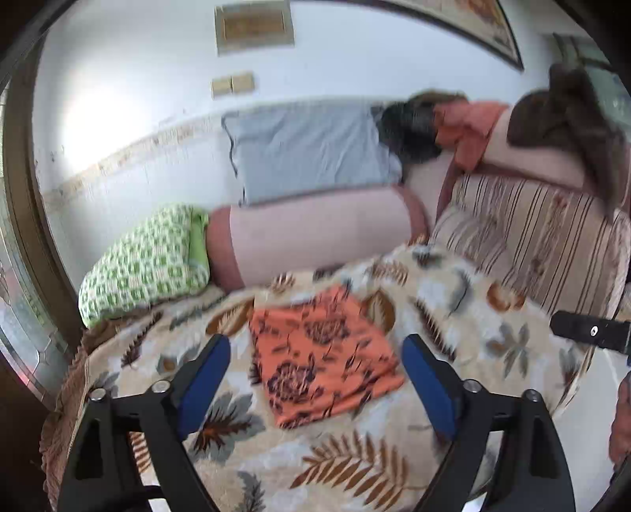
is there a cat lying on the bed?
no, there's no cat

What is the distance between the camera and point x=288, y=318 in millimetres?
Around 520 millimeters

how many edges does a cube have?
twelve edges

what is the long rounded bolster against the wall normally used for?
it's normally used to support your back or arms when you sit or lie down.

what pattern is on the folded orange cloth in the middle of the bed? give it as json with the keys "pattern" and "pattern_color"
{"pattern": "floral", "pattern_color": "black"}

